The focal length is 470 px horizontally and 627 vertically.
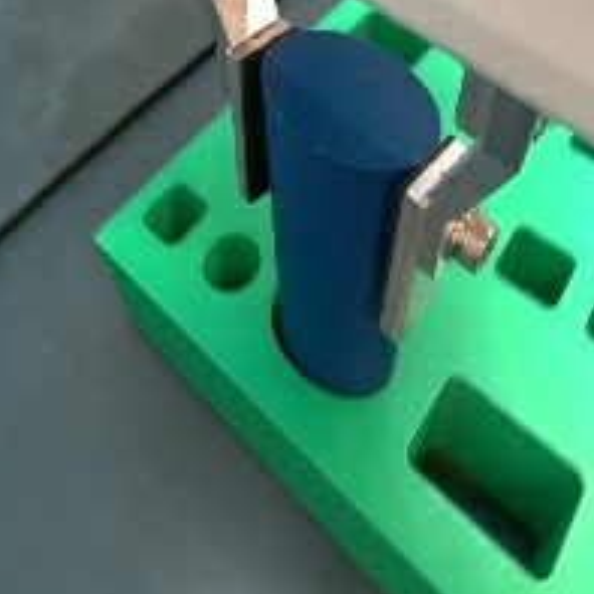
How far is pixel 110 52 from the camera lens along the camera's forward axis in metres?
0.343

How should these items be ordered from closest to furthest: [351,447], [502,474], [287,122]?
[287,122] → [351,447] → [502,474]

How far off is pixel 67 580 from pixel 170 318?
97 mm

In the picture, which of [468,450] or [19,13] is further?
[19,13]

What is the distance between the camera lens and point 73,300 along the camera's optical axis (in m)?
0.276

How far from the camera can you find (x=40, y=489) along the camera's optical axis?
0.221 m

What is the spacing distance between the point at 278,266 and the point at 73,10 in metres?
0.258

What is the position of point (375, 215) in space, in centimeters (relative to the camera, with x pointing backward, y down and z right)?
(-13.2, -1.7, 2.2)

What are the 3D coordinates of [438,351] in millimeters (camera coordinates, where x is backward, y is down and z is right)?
(-185, 16, 56)

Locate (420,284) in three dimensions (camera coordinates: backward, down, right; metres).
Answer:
(-0.139, -0.003, 0.036)

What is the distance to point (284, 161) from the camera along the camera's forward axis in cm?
13.5

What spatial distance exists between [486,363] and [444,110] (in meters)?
0.121

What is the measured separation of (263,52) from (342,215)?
4.7 centimetres

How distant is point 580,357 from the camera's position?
17.9cm

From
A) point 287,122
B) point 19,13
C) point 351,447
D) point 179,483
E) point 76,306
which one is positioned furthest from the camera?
point 19,13

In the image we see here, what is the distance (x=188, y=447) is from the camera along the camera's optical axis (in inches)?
8.89

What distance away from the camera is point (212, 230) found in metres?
0.225

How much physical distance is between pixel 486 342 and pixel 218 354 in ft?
0.352

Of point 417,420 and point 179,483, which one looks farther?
point 179,483

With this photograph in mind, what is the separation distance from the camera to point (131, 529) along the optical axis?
209 millimetres

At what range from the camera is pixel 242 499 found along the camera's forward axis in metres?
0.212

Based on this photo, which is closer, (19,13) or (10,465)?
(10,465)

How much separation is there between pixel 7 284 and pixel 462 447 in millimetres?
268
